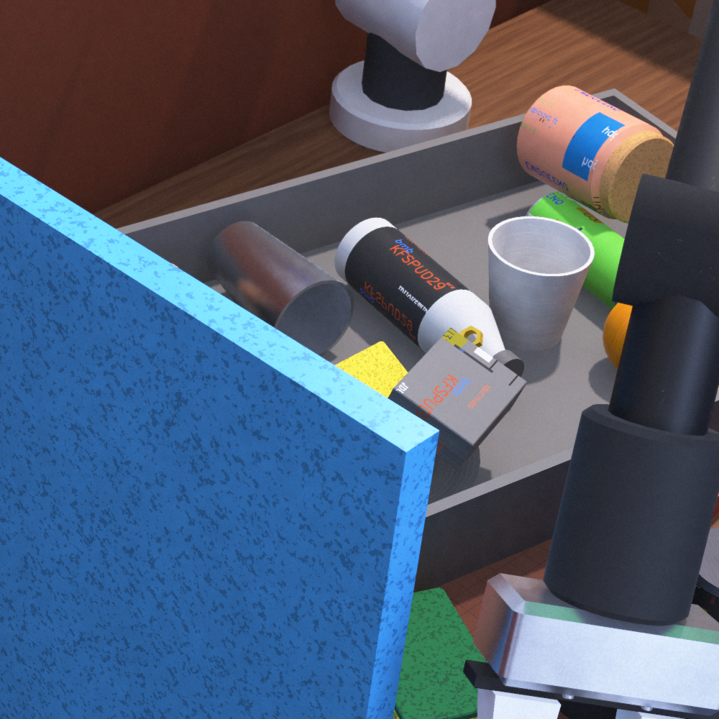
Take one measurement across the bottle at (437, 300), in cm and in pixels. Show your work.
True size ≈ 6.1 cm
Opposite edges: (407, 336), (456, 279)
Apparent size = √((456 - 407)² + (336 - 279)²) = 75 px
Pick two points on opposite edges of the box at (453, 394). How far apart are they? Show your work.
True size ≈ 7.4 cm
Opposite edges: (416, 363), (493, 428)
Apparent size = √((493 - 416)² + (428 - 363)²) = 101 px
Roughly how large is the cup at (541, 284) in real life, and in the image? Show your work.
True size ≈ 11.0 cm
Opposite edges: (541, 217), (541, 350)
Apparent size = 350 - 217 = 133 px
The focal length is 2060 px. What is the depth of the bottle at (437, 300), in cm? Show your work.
Distance from the camera = focal length × true size / apparent size = 2060 × 6.1 / 75 = 167.5 cm
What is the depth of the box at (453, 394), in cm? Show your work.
Distance from the camera = focal length × true size / apparent size = 2060 × 7.4 / 101 = 150.9 cm
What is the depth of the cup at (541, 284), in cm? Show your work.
Distance from the camera = focal length × true size / apparent size = 2060 × 11.0 / 133 = 170.4 cm
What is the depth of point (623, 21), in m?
2.19
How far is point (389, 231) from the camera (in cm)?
169.5
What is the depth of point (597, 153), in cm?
173.7
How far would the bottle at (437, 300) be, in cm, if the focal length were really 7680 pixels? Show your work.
Distance from the camera = focal length × true size / apparent size = 7680 × 6.1 / 75 = 624.6 cm
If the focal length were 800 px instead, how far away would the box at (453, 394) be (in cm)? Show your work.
Distance from the camera = focal length × true size / apparent size = 800 × 7.4 / 101 = 58.6 cm
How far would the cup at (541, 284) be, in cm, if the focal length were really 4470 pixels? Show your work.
Distance from the camera = focal length × true size / apparent size = 4470 × 11.0 / 133 = 369.7 cm
